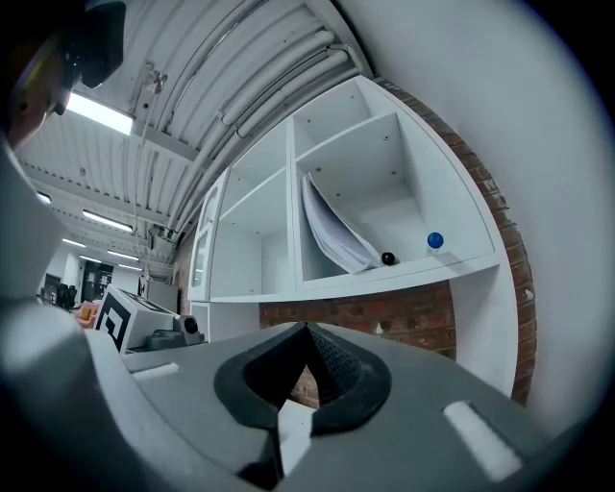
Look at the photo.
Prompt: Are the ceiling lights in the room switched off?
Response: No, they are lit.

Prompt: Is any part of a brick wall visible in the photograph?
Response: Yes, brickwork is visible.

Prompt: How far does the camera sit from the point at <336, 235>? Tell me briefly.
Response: Depth: 9.0 inches.

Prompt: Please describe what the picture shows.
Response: A wide-angle view past a dark gripper shows a white shelving unit holding papers and two small round objects, in a room with exposed ceiling pipes and fluorescent lights.

